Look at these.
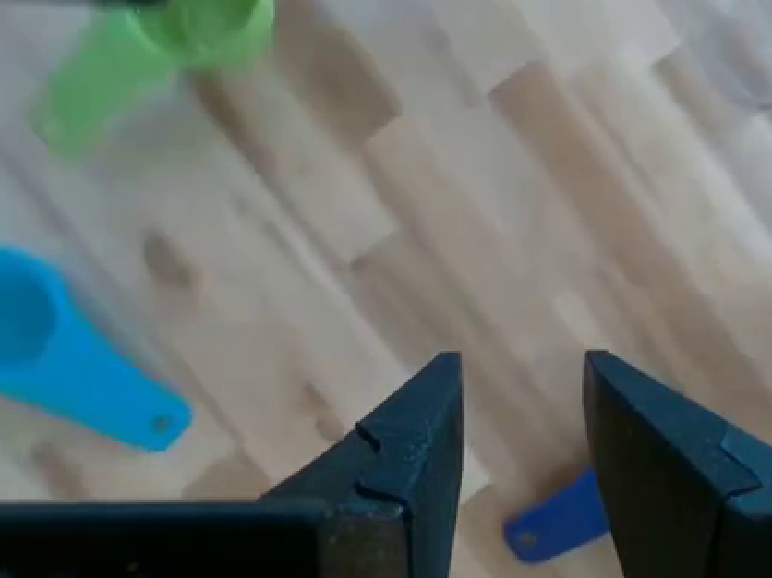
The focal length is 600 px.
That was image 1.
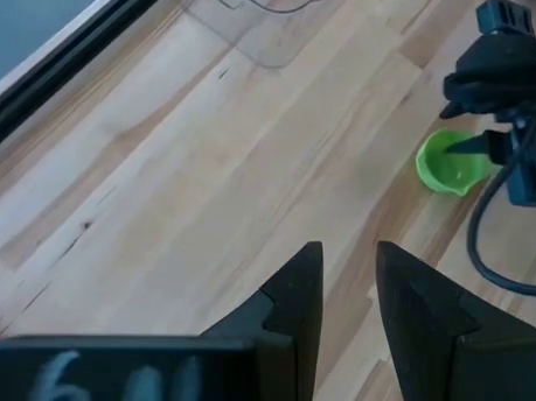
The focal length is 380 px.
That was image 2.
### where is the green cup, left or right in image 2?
right

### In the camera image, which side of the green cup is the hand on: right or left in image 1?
right

